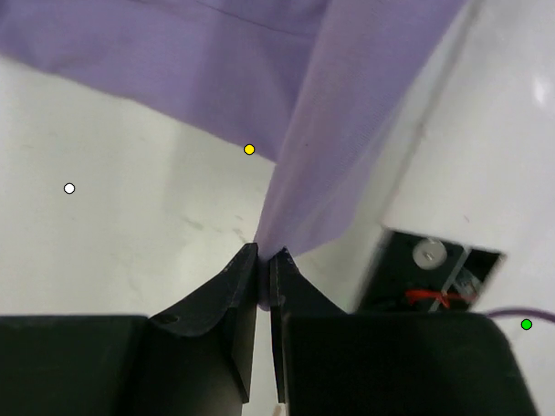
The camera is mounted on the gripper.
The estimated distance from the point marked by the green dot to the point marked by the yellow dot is 34.6 centimetres.
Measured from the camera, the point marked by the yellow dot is 28.0 centimetres away.
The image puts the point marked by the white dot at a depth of 28.9 centimetres.
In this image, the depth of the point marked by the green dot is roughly 37.4 centimetres.
